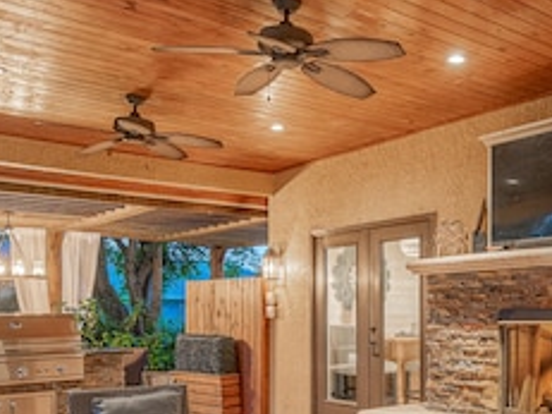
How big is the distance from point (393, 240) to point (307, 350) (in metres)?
1.75

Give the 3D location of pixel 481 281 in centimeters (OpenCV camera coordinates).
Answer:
(153, 55, 509)

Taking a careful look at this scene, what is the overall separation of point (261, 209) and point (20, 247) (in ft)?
13.3

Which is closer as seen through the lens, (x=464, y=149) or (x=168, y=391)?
(x=168, y=391)

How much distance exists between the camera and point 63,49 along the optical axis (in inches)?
188

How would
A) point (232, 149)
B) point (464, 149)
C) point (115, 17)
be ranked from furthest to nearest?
point (232, 149) > point (464, 149) > point (115, 17)

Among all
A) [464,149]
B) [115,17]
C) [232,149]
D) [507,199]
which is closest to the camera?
[115,17]

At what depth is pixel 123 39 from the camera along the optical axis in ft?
15.0

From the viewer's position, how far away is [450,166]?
609cm

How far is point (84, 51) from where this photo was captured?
189 inches

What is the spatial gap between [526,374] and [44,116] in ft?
14.2

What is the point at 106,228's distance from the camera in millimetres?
11544

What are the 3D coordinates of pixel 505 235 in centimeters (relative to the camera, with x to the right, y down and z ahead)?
(168, 21, 501)

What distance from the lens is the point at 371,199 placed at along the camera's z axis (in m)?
6.97

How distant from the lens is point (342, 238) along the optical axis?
740 cm

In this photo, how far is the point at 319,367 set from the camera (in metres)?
7.56

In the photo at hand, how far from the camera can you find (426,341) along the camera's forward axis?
222 inches

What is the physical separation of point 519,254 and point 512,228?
0.41 metres

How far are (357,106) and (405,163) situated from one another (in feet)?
3.41

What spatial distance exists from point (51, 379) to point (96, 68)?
3.19 m

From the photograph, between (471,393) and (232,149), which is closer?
(471,393)

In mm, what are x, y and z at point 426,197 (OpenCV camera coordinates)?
(1368, -80, 6317)
